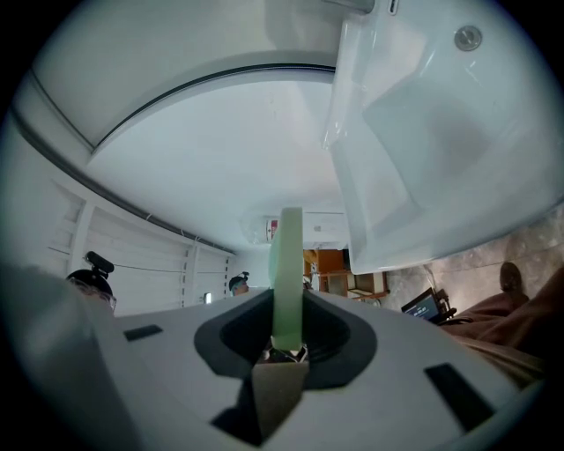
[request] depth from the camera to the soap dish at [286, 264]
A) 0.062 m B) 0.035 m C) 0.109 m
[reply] C
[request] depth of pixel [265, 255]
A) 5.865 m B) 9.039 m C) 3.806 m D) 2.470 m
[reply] C
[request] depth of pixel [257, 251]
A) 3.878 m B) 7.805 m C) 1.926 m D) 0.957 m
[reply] A
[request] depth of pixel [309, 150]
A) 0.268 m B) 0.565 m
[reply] B
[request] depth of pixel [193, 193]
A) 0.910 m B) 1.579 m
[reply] A
